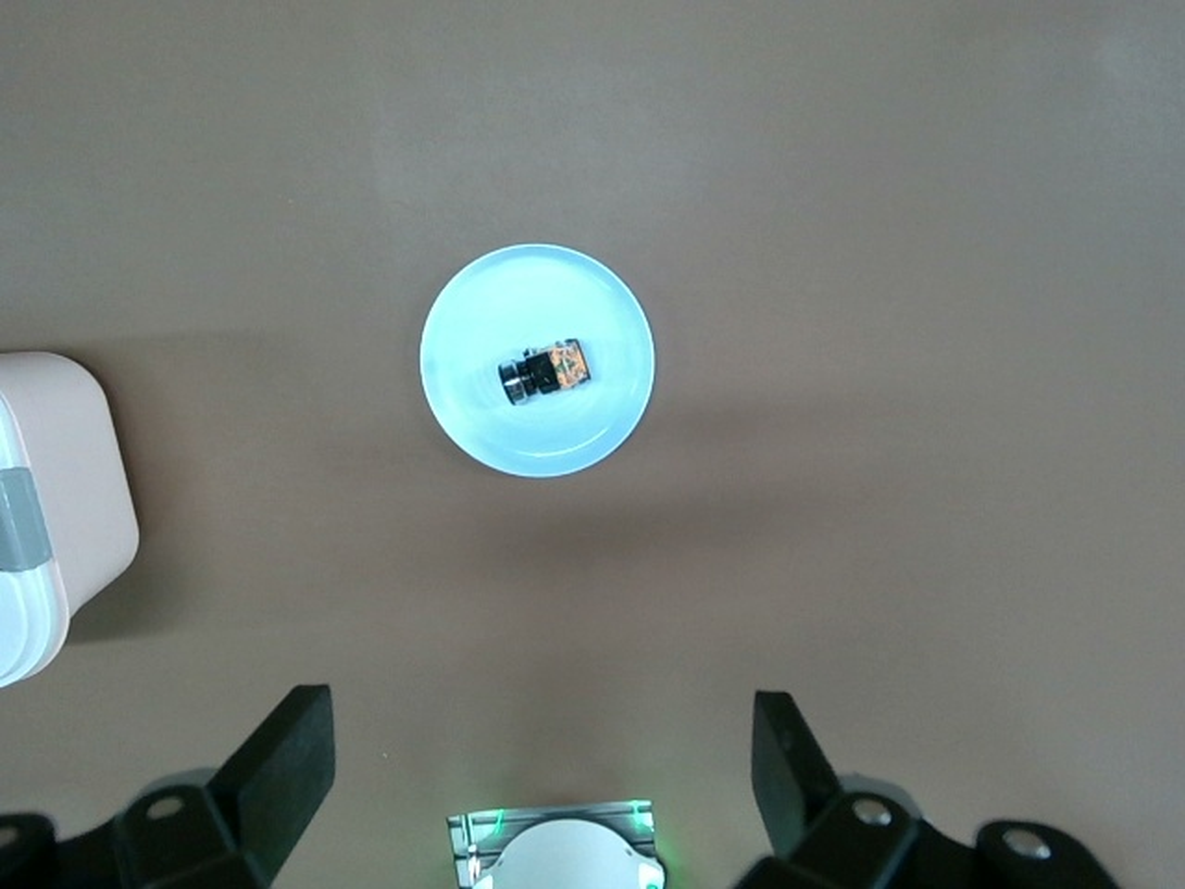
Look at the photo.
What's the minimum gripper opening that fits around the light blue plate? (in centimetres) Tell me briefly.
It's about 18 cm across.
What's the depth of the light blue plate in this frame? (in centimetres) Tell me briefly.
About 57 cm.
